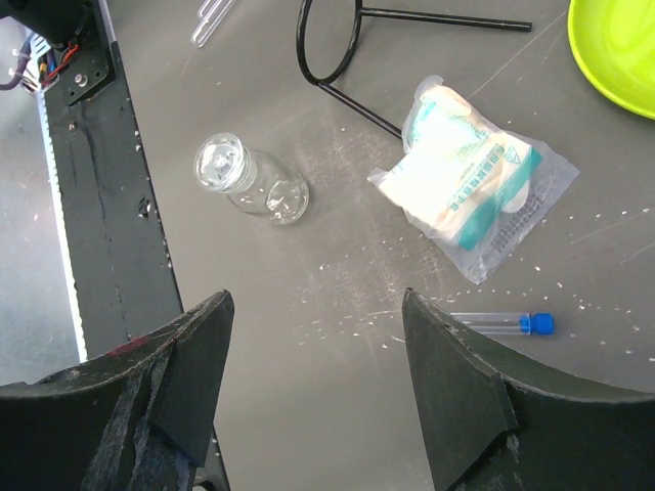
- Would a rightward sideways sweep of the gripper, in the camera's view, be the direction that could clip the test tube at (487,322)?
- Yes.
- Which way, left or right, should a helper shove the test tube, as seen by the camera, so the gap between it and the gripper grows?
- Right.
